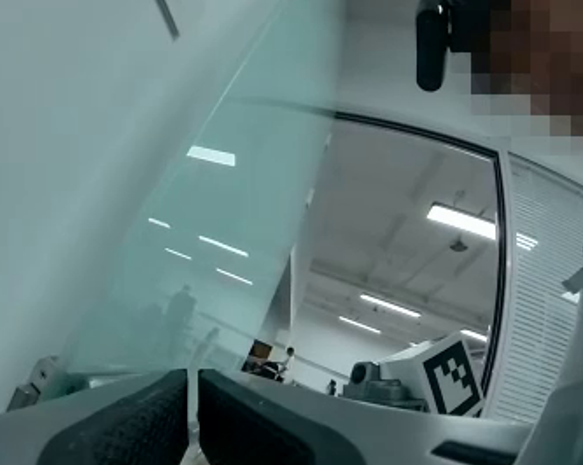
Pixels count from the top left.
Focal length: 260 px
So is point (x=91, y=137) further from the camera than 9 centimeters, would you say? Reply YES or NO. YES
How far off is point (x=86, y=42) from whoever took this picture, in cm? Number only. 16.4
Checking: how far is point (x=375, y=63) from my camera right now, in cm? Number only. 147.1
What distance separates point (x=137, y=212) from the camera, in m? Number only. 0.300
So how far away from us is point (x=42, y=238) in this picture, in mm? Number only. 173
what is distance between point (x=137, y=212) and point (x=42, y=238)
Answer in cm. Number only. 13.5
